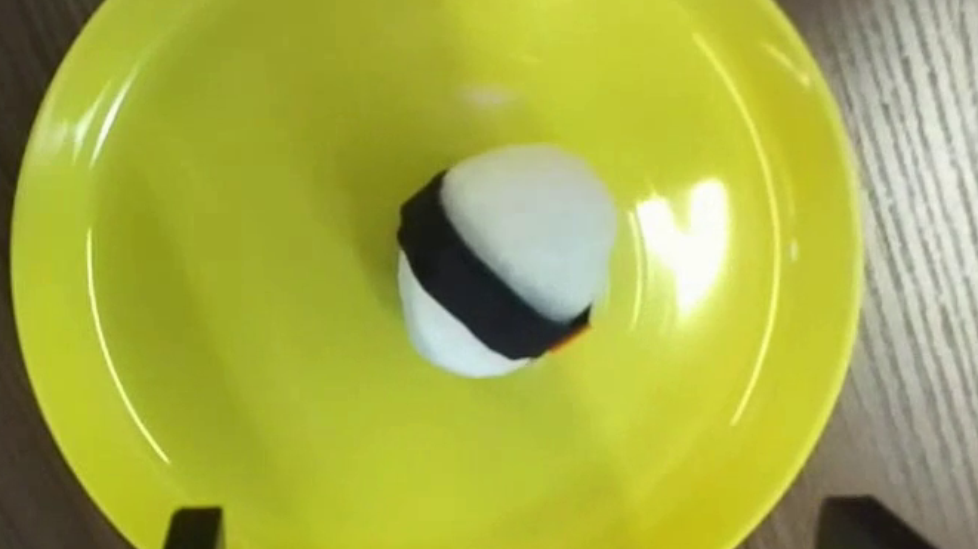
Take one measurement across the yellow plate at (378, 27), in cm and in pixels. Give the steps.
Physical size: about 18.8 cm
Edge pixels: (14, 271), (860, 271)
Size in pixels = 860 - 14 = 846 px
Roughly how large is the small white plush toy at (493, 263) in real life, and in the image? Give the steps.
Physical size: about 5.1 cm
Edge pixels: (404, 308), (613, 203)
Size in pixels = sqrt((613 - 404)^2 + (308 - 203)^2) = 234 px
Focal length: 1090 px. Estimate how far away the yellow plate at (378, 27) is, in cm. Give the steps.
Depth = focal length * physical size / size in pixels = 1090 * 18.8 / 846 = 24.2 cm
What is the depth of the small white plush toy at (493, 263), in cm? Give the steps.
Depth = focal length * physical size / size in pixels = 1090 * 5.1 / 234 = 23.8 cm
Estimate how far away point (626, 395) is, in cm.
26.3
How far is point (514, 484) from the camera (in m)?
0.276
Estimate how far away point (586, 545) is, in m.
0.278
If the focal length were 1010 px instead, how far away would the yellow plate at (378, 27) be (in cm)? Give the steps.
Depth = focal length * physical size / size in pixels = 1010 * 18.8 / 846 = 22.4 cm
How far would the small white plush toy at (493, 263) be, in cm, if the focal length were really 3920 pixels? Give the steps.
Depth = focal length * physical size / size in pixels = 3920 * 5.1 / 234 = 85.4 cm
